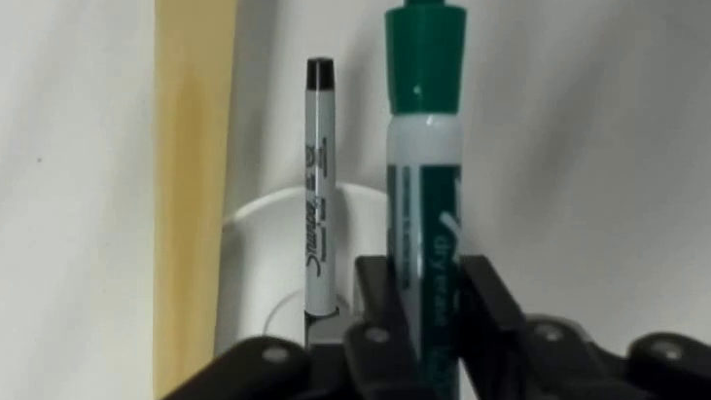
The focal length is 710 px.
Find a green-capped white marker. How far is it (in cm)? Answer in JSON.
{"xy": [424, 25], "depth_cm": 15.3}
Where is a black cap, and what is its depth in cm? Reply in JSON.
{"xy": [320, 71], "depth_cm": 22.4}
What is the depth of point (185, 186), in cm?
21.5
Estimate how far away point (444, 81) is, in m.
0.156
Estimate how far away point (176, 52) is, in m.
0.206
